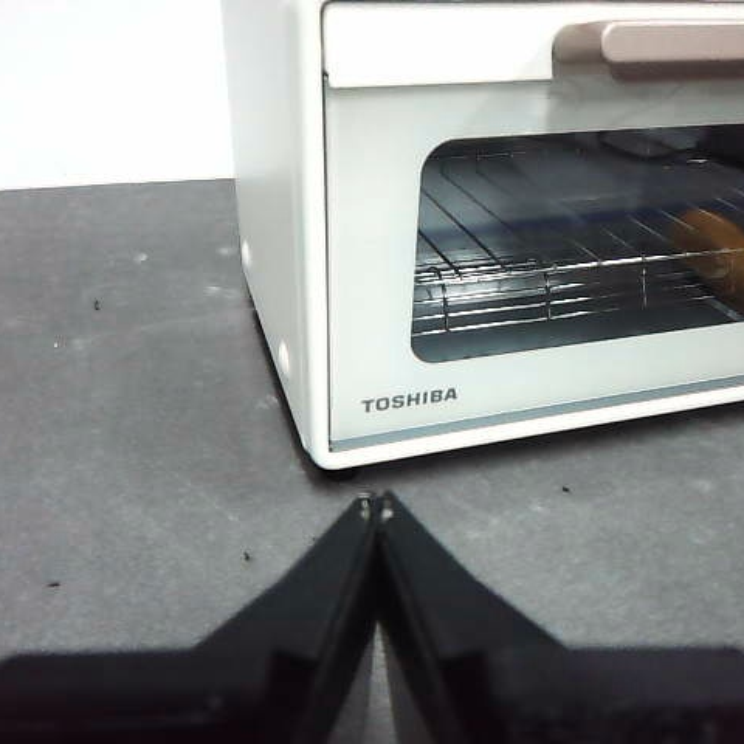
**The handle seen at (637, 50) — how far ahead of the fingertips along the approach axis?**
0.128 m along the approach axis.

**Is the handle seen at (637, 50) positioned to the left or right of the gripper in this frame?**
Should be right.

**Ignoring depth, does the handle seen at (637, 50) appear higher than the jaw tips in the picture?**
Yes.

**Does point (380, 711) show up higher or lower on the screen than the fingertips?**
Point (380, 711) is lower in the picture.

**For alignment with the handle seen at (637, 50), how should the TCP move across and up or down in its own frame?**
The gripper should go 0.078 m to the right and 0.087 m up.

